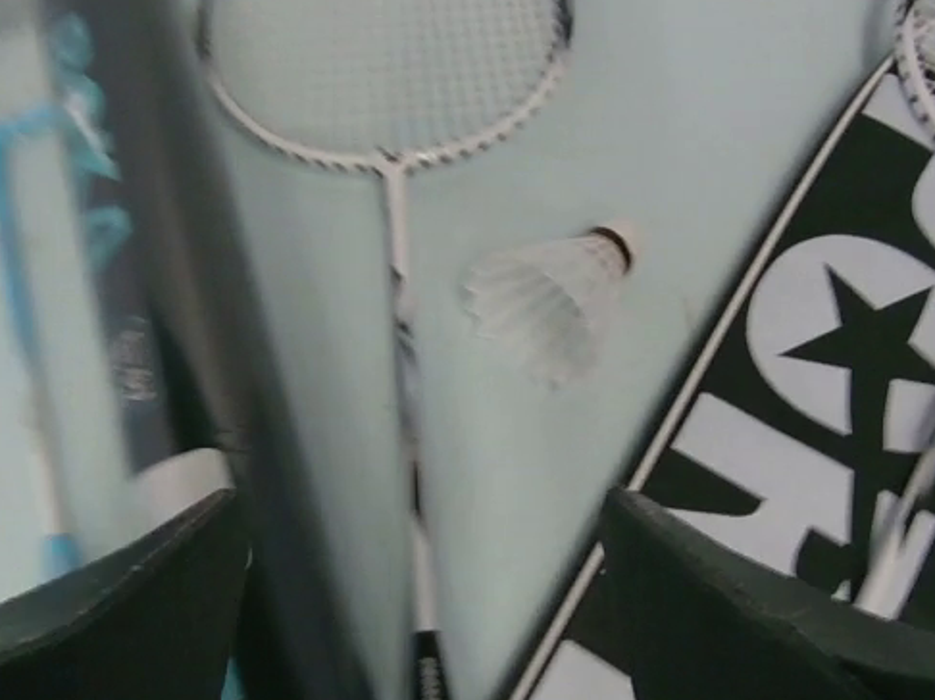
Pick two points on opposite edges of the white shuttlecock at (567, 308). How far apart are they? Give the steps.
Actual span ~ 6.3 cm
Edges: (480, 332), (618, 295)
Apparent span = sqrt((618 - 480)**2 + (332 - 295)**2) = 143 px
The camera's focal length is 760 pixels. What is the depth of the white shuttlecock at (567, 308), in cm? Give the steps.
Distance from the camera = focal length * actual span / apparent span = 760 * 6.3 / 143 = 33.5 cm
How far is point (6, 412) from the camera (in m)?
0.328
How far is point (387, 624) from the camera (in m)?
0.296
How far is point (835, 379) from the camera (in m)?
0.313
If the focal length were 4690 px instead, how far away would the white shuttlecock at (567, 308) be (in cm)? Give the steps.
Distance from the camera = focal length * actual span / apparent span = 4690 * 6.3 / 143 = 206.6 cm
